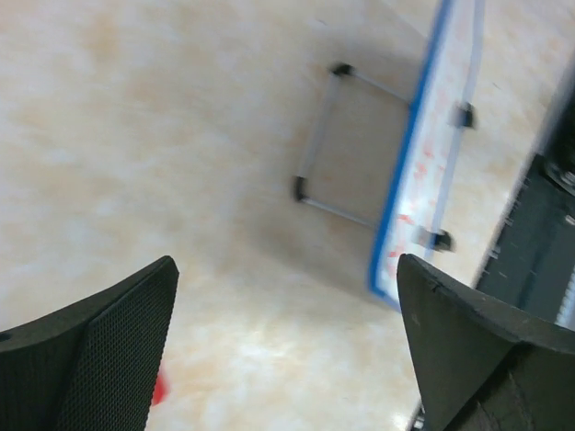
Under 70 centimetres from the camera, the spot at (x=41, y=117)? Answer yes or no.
Yes

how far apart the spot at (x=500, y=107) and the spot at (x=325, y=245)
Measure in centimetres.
29.3

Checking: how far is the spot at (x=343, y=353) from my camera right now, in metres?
0.386

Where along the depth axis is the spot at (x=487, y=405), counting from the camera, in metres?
0.082

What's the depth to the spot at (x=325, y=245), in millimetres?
394

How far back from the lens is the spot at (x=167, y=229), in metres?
0.350

